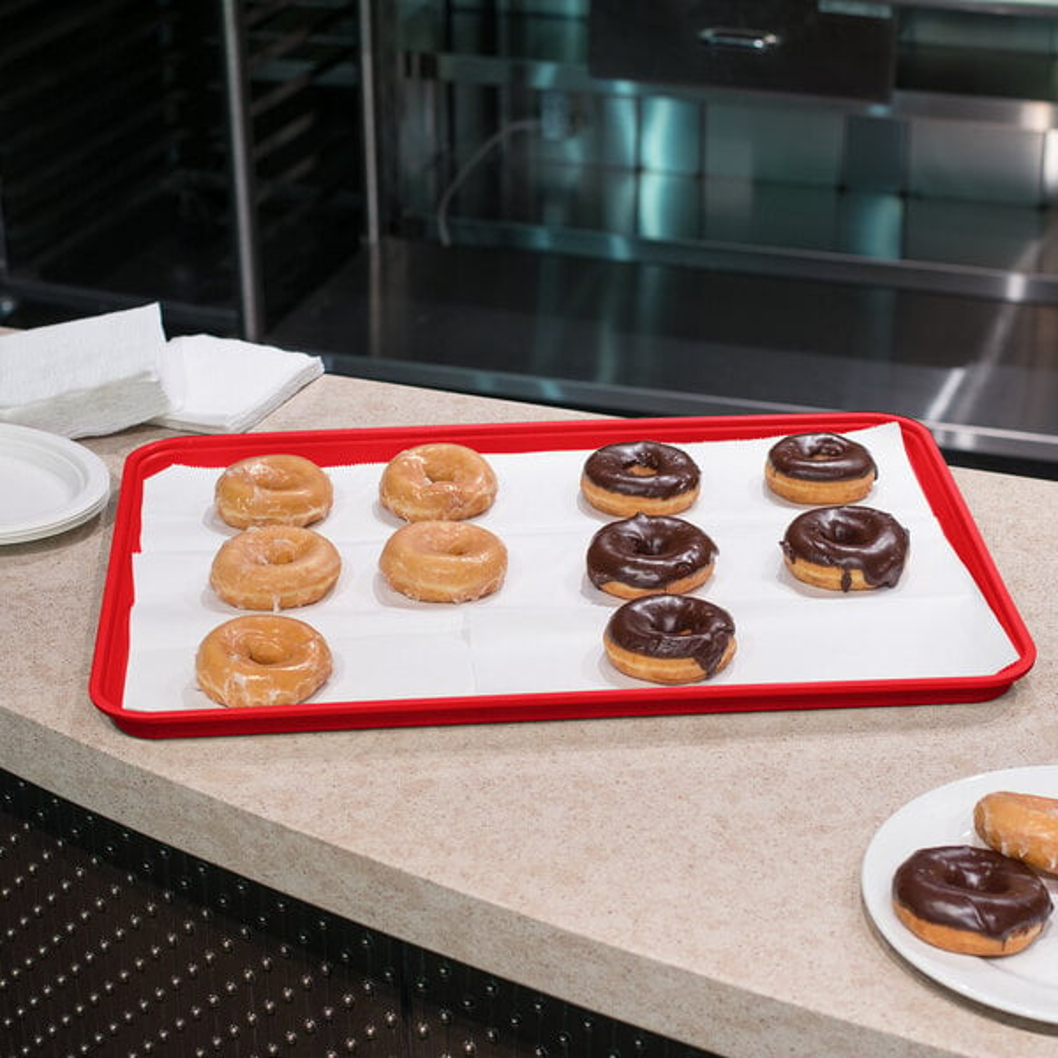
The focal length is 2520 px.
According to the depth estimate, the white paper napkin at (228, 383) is 210 centimetres from the camera.
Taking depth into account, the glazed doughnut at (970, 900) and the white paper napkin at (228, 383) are 89 centimetres apart.
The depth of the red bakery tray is 164 centimetres.
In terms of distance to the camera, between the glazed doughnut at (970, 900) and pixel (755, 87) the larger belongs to pixel (755, 87).
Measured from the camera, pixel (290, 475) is 188 centimetres away.
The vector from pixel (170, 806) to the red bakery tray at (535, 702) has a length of 24 centimetres.
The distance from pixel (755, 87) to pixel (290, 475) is 107 centimetres.
